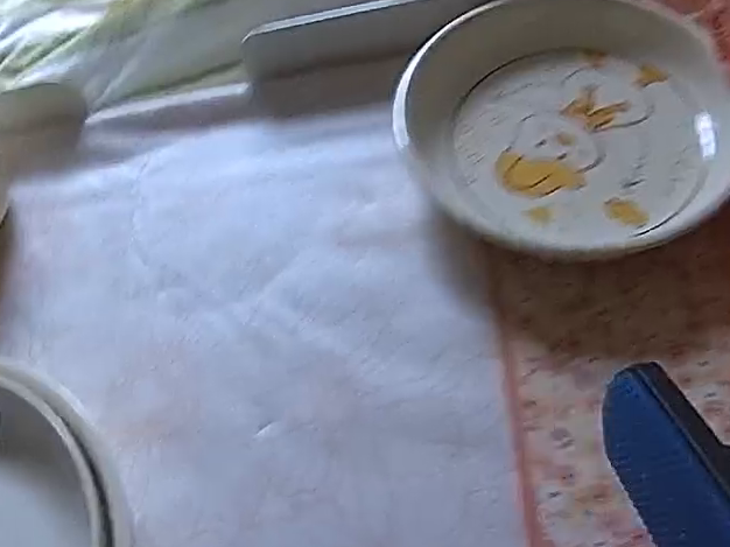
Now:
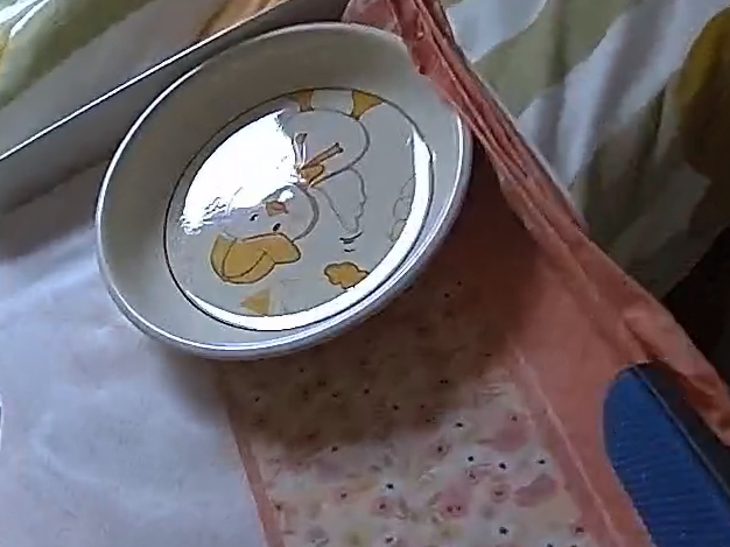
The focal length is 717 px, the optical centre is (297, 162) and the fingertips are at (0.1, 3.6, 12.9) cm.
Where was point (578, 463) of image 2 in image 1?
out of view
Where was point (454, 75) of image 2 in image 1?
out of view
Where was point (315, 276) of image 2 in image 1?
[596, 206]
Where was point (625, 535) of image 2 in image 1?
out of view
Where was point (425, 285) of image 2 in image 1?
[694, 238]
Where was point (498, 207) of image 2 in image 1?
out of view
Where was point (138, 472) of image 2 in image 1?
[385, 345]
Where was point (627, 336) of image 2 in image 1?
out of view
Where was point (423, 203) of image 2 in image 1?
[700, 171]
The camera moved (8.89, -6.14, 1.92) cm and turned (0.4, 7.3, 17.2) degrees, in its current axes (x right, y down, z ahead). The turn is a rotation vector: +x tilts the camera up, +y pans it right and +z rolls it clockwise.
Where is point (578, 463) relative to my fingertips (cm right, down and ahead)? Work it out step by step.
In image 1: out of view, so can't triangulate
Depth by eye ≈ 22.1 cm
Right of the camera ≈ 9.9 cm
Down from the camera ≈ 10.5 cm
From the fingertips = (right, down, depth) - fingertips = (9.9, 10.5, 22.1) - (0.1, 3.6, 12.9) = (9.8, 6.9, 9.2) cm
Would closing now pinch that exact spot? no
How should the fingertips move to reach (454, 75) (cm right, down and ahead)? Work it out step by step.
In image 1: out of view, so can't triangulate
Depth by eye ≈ 29.3 cm
Right of the camera ≈ 6.6 cm
Down from the camera ≈ -3.7 cm
From the fingertips = (right, down, depth) - fingertips = (6.6, -3.7, 29.3) - (0.1, 3.6, 12.9) = (6.5, -7.3, 16.4) cm
Would closing now pinch that exact spot? no
